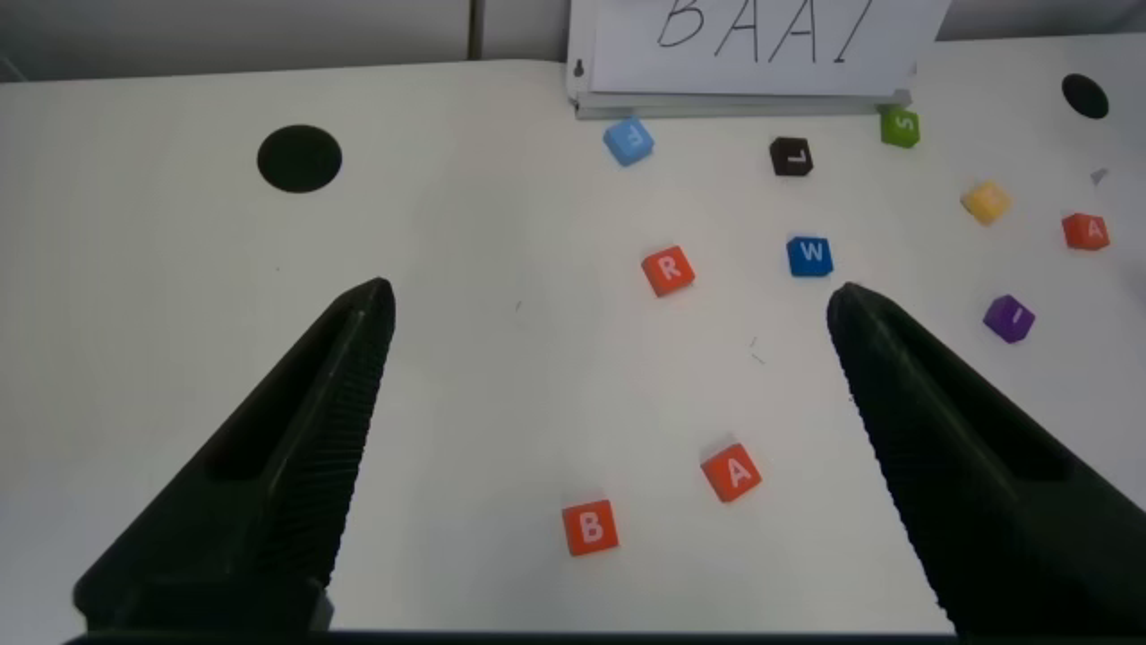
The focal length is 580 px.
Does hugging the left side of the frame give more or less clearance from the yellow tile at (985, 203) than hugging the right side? more
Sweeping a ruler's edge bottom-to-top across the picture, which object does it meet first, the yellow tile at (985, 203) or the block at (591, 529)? the block
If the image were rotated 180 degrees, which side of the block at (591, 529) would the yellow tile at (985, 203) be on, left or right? left
